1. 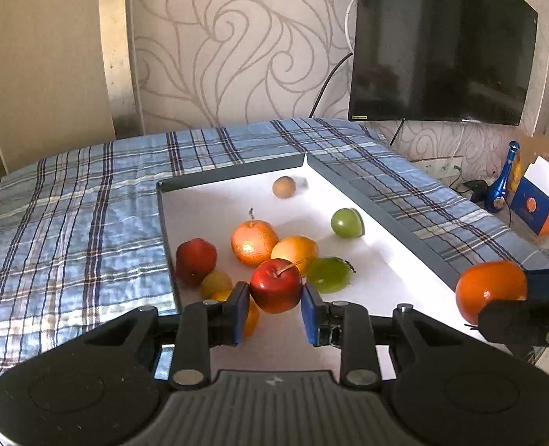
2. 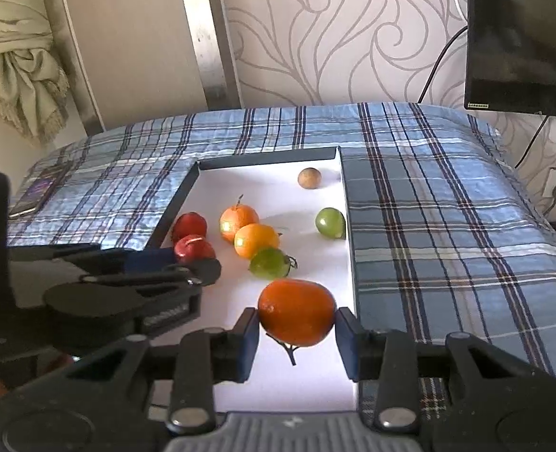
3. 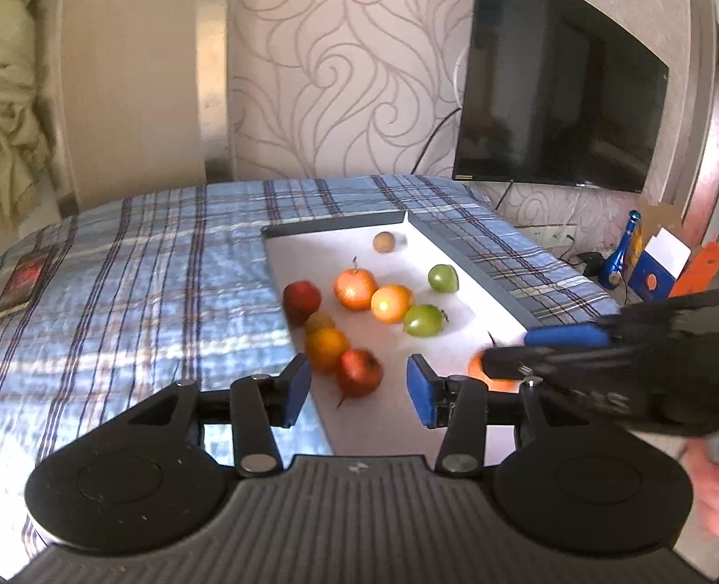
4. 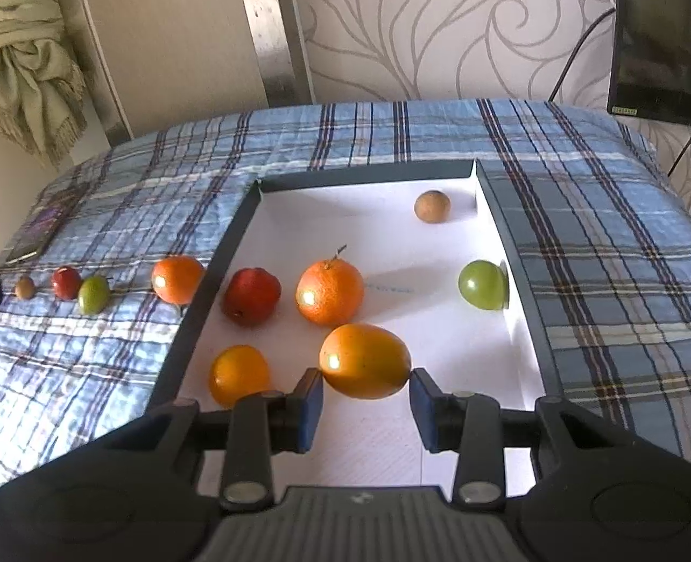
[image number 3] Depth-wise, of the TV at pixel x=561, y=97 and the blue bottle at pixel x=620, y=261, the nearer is the TV.
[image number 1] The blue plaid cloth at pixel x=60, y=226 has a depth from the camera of 28 cm.
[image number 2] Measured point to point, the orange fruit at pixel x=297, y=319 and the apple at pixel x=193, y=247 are 14 cm apart.
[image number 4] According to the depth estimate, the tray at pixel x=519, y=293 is 19 cm from the camera.
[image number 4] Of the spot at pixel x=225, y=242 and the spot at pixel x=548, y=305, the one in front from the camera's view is the spot at pixel x=548, y=305.
